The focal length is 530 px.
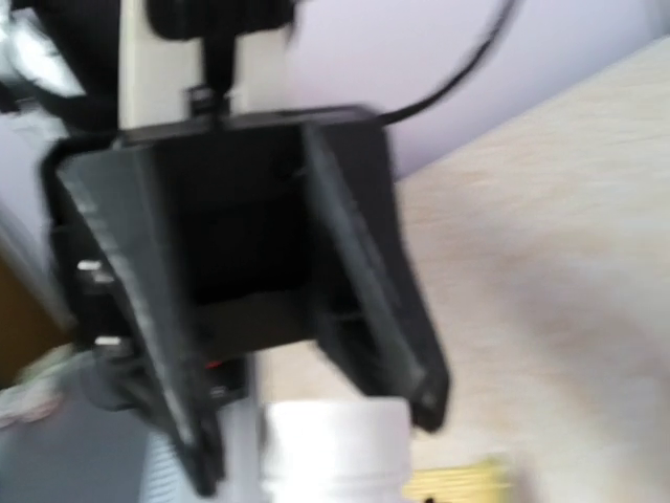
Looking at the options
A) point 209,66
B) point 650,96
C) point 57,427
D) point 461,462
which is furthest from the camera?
point 57,427

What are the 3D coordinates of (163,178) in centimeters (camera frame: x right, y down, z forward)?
(-4.1, -1.8, 12.7)

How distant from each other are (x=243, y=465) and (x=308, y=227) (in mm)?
354

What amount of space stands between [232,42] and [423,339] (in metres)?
0.095

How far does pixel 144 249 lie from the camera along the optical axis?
99mm

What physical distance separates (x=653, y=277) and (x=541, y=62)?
48.0 centimetres

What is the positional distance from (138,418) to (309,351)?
22.2 cm

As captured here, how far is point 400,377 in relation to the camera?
9.4 cm

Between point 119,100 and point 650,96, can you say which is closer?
point 119,100

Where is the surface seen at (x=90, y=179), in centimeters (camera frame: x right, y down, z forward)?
(-5.2, -1.6, 10.9)

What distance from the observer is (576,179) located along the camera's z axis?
53.3cm

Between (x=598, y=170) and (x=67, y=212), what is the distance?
535 millimetres

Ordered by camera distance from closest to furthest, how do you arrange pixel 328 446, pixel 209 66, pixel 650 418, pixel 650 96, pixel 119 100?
pixel 328 446 → pixel 209 66 → pixel 119 100 → pixel 650 418 → pixel 650 96

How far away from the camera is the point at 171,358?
0.285 ft

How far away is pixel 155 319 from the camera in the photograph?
9.2 cm

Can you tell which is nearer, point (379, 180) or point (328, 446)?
point (328, 446)

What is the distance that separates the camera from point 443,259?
1.777 ft

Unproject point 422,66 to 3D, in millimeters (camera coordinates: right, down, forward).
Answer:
(130, -259, 720)

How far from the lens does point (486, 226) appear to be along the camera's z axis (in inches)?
21.58

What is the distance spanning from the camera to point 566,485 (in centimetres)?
29.0

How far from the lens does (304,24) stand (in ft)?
2.199

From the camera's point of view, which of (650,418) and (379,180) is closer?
(379,180)

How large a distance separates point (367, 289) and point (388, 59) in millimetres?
670
